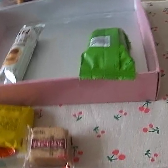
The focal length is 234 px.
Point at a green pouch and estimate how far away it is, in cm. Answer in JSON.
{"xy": [106, 57], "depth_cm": 22.3}
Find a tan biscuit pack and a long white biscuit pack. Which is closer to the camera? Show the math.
Tan biscuit pack: at (50, 146), depth ≈ 22.9 cm
Long white biscuit pack: at (19, 55), depth ≈ 30.9 cm
Compare the depths: 22.9 < 30.9
Closer: tan biscuit pack
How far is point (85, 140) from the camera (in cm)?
24.4
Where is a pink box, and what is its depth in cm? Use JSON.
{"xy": [58, 90], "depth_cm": 25.4}
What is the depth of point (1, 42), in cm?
39.4
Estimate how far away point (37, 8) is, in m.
0.38
